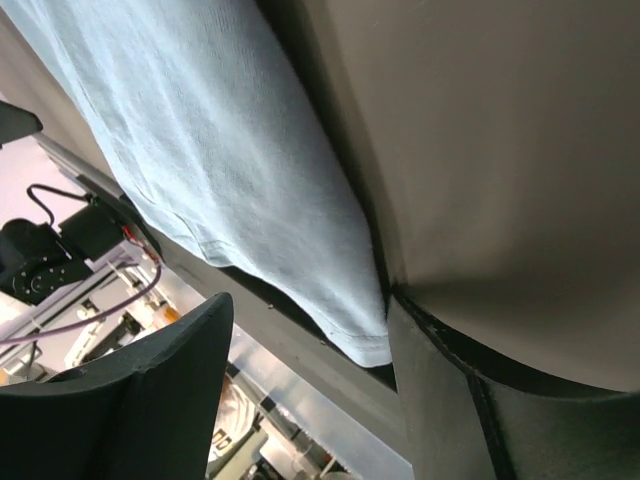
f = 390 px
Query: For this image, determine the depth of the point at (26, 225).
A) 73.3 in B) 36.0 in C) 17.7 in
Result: C
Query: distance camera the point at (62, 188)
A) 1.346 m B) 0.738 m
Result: B
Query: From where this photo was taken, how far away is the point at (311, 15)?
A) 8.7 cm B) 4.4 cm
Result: A
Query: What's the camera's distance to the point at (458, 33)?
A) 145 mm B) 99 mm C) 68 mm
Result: C
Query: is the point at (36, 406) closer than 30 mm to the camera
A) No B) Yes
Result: A
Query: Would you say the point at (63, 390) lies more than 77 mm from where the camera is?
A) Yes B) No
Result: B
